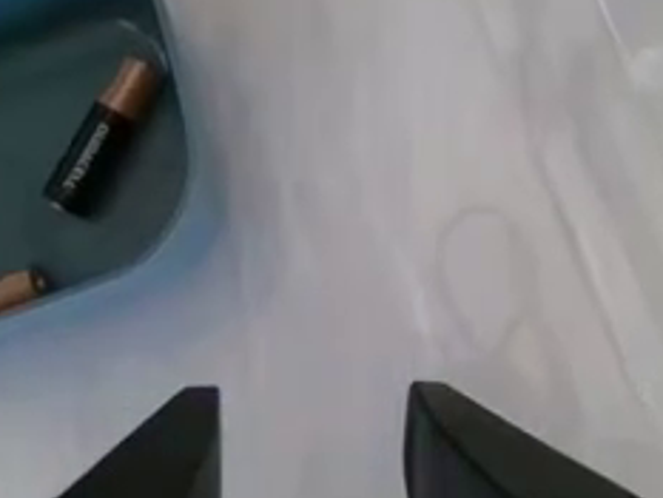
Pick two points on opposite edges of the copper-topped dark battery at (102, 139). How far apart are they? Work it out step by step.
True span: about 5.0 cm
Edge pixels: (63, 210), (146, 61)
Apparent span = sqrt((146 - 63)^2 + (210 - 61)^2) = 171 px
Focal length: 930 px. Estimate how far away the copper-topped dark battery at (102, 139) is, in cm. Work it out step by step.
Depth = focal length * true span / apparent span = 930 * 5.0 / 171 = 27.2 cm
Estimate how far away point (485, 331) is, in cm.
24.9
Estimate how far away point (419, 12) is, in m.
0.267
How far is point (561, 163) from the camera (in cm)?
25.1
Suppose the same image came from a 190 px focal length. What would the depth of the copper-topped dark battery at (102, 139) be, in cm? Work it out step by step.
Depth = focal length * true span / apparent span = 190 * 5.0 / 171 = 5.6 cm
